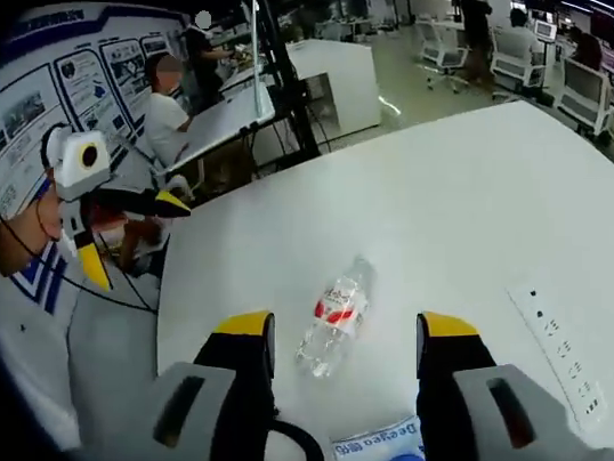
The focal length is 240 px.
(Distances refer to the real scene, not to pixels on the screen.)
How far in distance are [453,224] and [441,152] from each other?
20.4 centimetres

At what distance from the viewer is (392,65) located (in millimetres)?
2982

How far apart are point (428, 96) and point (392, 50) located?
7.546 ft

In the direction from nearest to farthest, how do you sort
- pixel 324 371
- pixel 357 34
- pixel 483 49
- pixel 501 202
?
pixel 324 371
pixel 501 202
pixel 483 49
pixel 357 34

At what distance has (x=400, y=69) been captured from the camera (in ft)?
9.308

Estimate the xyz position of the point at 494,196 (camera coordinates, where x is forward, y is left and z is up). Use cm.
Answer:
(32.9, -33.0, 5.3)

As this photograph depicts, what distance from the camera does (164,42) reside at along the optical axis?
256.4 cm

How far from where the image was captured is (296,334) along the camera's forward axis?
1.003 feet

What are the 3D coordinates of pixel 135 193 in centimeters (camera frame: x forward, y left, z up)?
(23.4, 21.0, 3.7)

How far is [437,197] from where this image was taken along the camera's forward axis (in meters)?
0.370

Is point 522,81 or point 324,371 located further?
point 522,81

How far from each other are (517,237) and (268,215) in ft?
1.479

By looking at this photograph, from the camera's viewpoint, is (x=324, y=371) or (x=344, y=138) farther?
(x=344, y=138)

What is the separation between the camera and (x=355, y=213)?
0.407 meters

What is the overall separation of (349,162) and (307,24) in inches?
198.23

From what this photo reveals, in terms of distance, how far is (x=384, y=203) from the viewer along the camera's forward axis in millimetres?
401

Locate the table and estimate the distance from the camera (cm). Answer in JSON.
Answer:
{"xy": [476, 203], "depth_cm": 33.5}

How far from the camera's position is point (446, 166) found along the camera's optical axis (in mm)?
410

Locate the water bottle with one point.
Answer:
[336,317]
